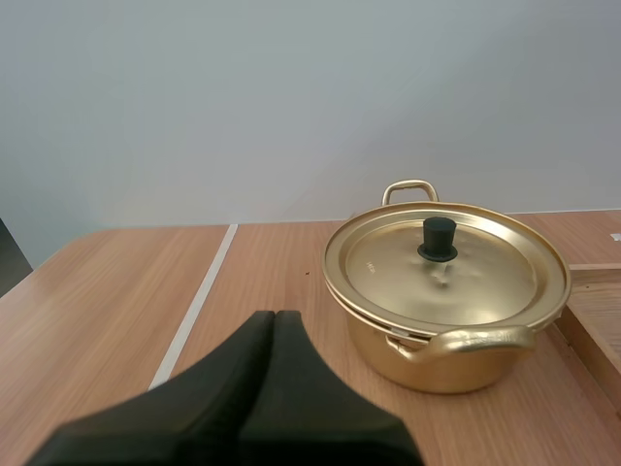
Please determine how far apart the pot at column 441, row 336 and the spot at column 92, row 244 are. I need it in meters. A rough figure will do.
0.45 m

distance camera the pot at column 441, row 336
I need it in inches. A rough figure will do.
8 in

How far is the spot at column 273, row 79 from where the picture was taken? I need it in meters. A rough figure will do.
0.40 m

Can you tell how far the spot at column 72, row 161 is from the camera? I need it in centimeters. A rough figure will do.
47 cm

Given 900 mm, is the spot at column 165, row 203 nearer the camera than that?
yes

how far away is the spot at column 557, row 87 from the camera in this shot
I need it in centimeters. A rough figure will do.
39 cm

